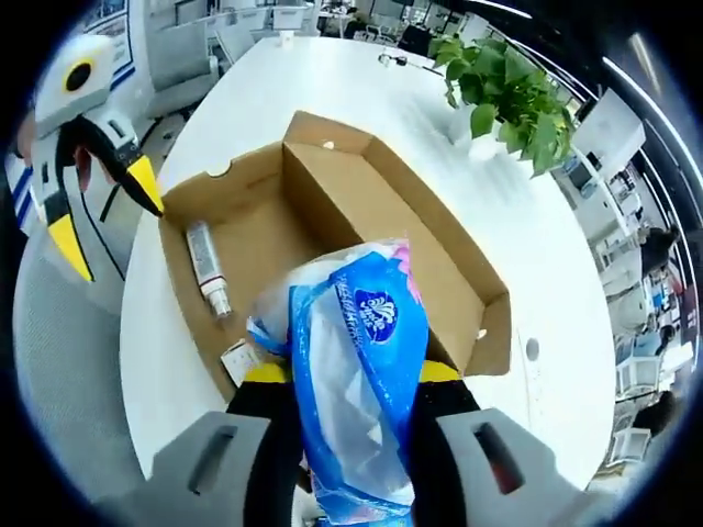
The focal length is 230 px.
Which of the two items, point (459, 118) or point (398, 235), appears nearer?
point (398, 235)

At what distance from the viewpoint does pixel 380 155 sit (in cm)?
31.6

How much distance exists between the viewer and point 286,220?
0.915 ft

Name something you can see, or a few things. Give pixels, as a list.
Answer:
- open shoe box (330, 247)

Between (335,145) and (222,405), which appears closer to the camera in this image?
(222,405)

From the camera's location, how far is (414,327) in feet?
0.265

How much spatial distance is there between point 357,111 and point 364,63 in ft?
1.584

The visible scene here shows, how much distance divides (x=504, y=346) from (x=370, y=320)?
16.6 cm

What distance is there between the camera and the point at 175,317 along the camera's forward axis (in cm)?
20.2

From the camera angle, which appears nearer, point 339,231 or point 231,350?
point 231,350

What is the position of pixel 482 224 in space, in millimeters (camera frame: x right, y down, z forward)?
(231, -62, 360)

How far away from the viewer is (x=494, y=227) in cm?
36.5

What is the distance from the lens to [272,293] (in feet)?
0.341

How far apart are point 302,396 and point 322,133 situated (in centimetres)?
27.4

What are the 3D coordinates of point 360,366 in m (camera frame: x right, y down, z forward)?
(0.003, 0.034, 0.067)

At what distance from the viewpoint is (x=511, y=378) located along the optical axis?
24.7 cm

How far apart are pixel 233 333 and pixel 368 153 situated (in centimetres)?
30.5

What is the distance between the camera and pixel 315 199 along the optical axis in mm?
223
